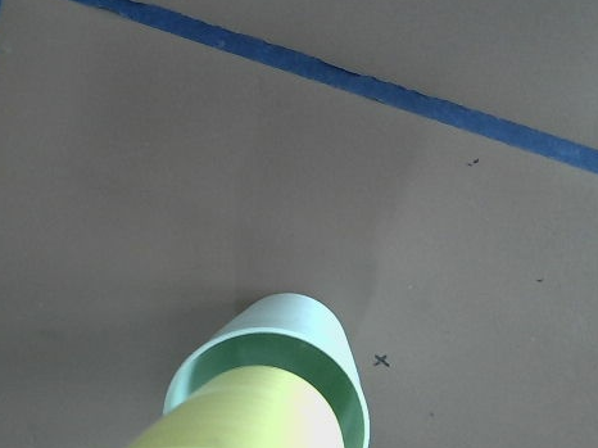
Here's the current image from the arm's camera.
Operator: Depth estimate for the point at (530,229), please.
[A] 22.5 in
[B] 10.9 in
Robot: B
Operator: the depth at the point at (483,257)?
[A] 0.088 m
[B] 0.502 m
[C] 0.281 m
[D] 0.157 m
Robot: C
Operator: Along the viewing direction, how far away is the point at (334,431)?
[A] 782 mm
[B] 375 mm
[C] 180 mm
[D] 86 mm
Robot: C
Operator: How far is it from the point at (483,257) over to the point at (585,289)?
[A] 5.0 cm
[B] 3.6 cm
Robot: A
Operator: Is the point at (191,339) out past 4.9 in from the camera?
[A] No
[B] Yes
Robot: B
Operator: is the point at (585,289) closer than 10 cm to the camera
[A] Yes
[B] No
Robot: B
